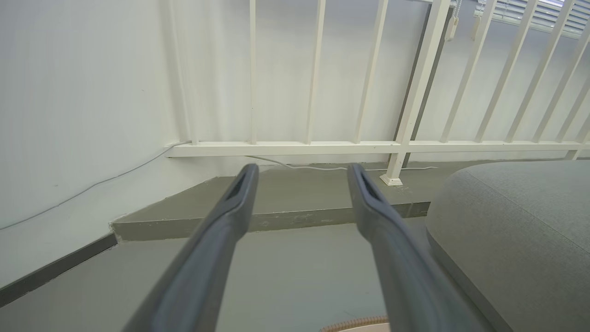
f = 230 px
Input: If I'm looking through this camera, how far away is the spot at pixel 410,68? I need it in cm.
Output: Roughly 100.9cm
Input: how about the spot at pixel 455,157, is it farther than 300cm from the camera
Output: Nope
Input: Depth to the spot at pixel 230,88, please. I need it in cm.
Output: Roughly 84.3cm
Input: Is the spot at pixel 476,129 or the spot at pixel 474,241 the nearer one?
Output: The spot at pixel 474,241
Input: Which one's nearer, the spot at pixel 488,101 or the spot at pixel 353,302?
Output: The spot at pixel 353,302
